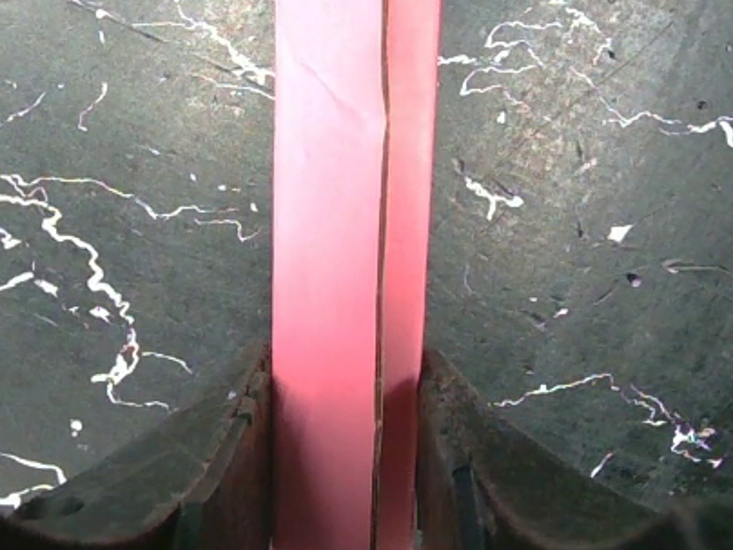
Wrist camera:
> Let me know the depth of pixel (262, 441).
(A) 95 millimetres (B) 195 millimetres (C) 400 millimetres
(A) 95 millimetres
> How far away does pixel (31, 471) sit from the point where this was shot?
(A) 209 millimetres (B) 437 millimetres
(A) 209 millimetres
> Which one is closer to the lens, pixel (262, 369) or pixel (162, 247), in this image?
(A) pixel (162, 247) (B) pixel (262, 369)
(B) pixel (262, 369)
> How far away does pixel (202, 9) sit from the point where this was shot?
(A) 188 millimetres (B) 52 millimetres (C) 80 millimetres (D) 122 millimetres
(A) 188 millimetres
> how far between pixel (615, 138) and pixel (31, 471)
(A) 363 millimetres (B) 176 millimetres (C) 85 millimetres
(B) 176 millimetres
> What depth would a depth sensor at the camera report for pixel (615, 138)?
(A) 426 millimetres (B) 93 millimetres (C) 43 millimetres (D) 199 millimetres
(D) 199 millimetres
